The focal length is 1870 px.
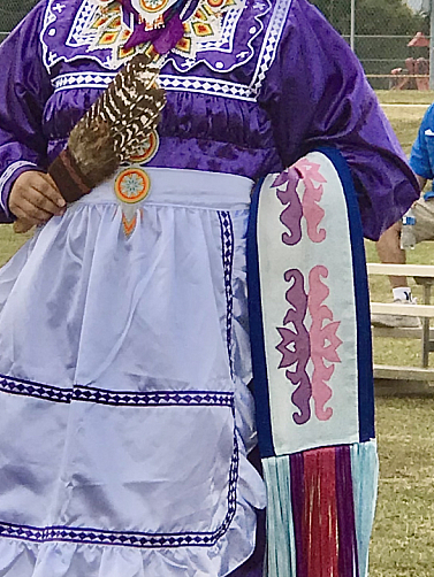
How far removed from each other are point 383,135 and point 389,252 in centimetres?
545

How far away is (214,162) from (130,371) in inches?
16.3

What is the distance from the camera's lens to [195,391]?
326 cm

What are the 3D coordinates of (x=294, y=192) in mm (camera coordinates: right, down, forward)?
(140, -175, 3394)

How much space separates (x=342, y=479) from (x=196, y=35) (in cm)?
85

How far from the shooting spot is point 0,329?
3.35m

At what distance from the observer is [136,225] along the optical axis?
3.31 metres

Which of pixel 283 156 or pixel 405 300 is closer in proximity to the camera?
pixel 283 156

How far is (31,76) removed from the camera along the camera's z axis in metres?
3.50

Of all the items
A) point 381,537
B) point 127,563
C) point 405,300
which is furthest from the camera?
point 405,300

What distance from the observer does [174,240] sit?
3.29 metres

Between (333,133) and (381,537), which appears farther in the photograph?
(381,537)

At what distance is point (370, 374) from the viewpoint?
347cm

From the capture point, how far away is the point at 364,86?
3439 mm

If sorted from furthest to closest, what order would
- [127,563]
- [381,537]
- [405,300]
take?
[405,300]
[381,537]
[127,563]

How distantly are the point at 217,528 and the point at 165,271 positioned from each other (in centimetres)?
45

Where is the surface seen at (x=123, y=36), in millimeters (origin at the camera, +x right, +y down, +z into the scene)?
(-170, -460, 3390)

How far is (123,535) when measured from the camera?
3196mm

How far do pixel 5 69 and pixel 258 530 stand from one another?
3.24ft

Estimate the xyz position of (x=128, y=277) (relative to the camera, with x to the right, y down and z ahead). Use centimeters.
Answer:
(-16, -2, 327)

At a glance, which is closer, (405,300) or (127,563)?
(127,563)

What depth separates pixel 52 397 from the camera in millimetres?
3271

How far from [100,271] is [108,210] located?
0.13 meters
